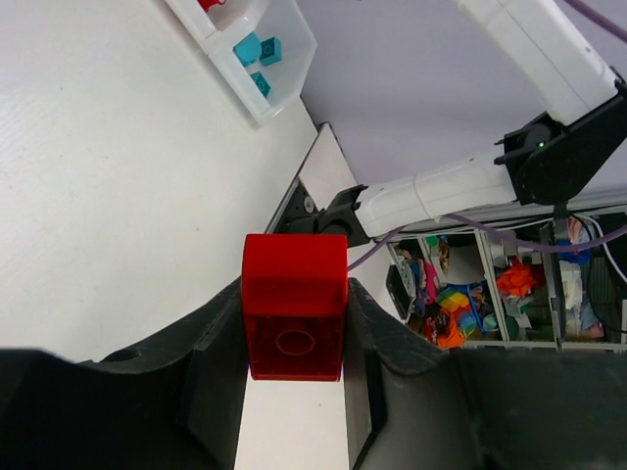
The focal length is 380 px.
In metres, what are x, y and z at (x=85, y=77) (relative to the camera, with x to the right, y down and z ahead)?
(-0.212, -0.155, 0.359)

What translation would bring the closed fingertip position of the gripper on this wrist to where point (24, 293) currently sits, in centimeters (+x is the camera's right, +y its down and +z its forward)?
(-22.0, 2.4, 14.9)

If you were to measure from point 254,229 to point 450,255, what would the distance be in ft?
8.26

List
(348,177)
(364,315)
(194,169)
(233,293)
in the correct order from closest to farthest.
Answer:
(364,315)
(233,293)
(194,169)
(348,177)

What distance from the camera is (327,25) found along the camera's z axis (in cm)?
65.6

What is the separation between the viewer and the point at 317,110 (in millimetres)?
776

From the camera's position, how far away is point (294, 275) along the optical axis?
109 millimetres

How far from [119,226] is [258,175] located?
0.24 metres

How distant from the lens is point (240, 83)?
50.7 cm

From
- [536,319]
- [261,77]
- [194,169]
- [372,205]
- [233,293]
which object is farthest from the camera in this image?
[536,319]

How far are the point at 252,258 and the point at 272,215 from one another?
1.586 ft

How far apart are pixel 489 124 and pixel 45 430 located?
2.573 feet

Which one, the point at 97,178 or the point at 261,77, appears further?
the point at 261,77

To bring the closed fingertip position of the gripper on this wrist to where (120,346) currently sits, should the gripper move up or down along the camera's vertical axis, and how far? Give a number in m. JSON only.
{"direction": "down", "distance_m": 0.083}

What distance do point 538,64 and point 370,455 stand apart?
0.39m

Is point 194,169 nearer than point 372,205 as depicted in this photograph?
Yes

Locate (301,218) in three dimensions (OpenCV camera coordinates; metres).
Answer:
(-0.013, -0.034, 0.602)

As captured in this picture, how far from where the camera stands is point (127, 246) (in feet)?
1.24

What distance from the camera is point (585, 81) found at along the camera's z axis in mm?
340

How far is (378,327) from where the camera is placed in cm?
9.3

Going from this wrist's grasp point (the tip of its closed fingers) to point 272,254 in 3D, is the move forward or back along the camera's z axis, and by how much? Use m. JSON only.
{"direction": "back", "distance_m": 0.037}

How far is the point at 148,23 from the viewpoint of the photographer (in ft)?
1.40

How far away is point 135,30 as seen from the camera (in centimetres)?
41.1

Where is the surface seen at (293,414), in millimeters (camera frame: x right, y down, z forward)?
(-25, 265, 581)

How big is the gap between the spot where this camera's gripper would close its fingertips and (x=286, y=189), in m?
0.49

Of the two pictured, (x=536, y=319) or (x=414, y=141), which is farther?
(x=536, y=319)

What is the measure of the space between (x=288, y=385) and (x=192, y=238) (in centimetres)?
27.6
